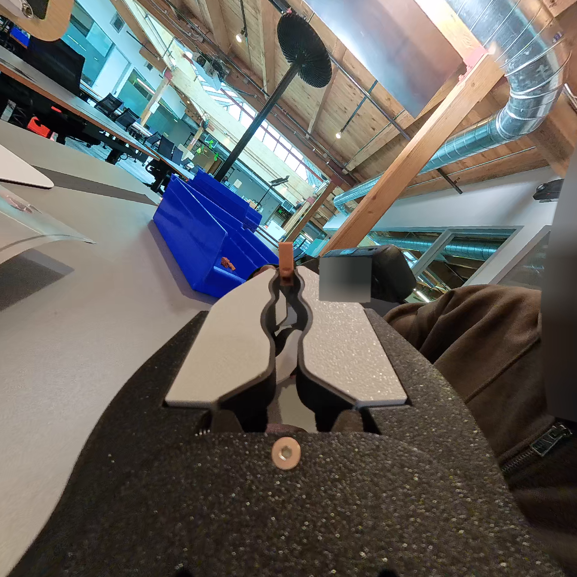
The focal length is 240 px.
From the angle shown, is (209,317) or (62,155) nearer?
(209,317)

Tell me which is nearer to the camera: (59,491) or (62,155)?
(59,491)

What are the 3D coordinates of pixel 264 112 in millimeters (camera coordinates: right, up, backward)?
(-152, 1108, -1522)

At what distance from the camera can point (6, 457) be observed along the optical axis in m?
0.105

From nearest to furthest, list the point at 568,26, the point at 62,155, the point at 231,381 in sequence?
the point at 231,381 < the point at 62,155 < the point at 568,26

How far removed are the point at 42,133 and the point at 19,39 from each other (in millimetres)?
1581

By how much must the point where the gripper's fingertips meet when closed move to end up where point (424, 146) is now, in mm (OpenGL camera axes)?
(1008, 1044, -1652)

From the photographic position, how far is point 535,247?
6.697ft

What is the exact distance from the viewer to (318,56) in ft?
4.536

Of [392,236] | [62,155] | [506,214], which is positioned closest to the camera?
[62,155]

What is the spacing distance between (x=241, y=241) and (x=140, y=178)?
4447mm

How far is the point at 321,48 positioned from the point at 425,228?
9.643 feet

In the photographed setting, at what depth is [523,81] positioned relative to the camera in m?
1.462

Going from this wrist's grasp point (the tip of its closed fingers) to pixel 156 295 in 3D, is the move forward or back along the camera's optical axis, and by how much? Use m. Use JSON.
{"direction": "forward", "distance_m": 0.142}

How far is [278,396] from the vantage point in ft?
0.939

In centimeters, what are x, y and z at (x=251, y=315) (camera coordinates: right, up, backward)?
(-1.4, -1.0, -9.2)

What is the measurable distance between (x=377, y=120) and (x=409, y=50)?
2.355 m

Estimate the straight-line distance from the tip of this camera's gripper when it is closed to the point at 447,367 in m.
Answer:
0.313

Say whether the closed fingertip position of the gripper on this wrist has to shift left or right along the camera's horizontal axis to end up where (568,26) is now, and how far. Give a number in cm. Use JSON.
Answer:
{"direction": "right", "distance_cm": 191.3}

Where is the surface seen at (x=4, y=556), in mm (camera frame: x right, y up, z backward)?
(-101, -95, -86)

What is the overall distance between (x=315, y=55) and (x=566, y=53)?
4.557 feet

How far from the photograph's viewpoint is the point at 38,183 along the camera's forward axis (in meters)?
0.309

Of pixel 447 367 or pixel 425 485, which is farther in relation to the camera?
pixel 447 367

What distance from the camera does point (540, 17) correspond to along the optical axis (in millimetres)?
1290

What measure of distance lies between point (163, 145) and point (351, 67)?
10.725ft

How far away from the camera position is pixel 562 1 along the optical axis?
4.625 ft

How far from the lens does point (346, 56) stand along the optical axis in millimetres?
3276
